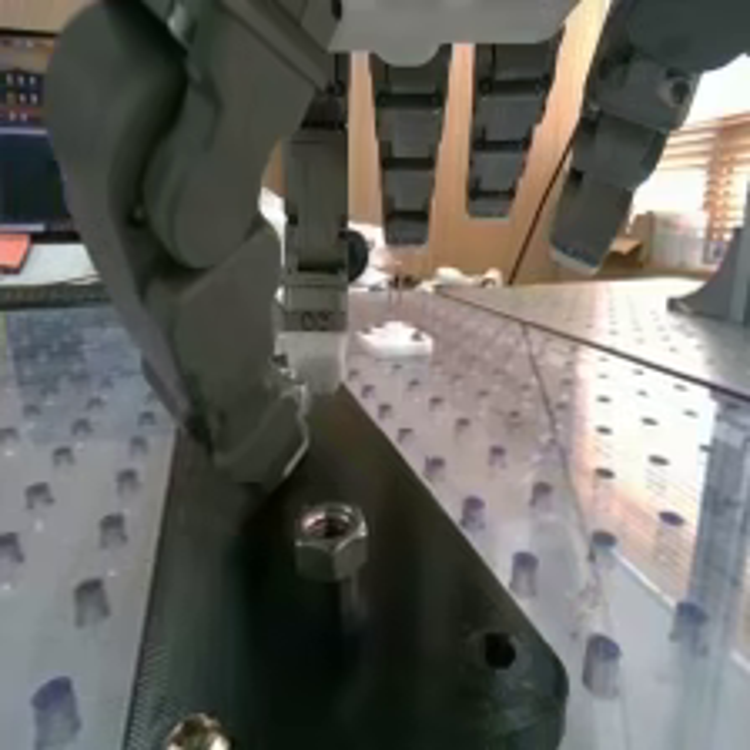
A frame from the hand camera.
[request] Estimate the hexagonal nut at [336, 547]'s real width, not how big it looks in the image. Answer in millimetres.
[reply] 13 millimetres
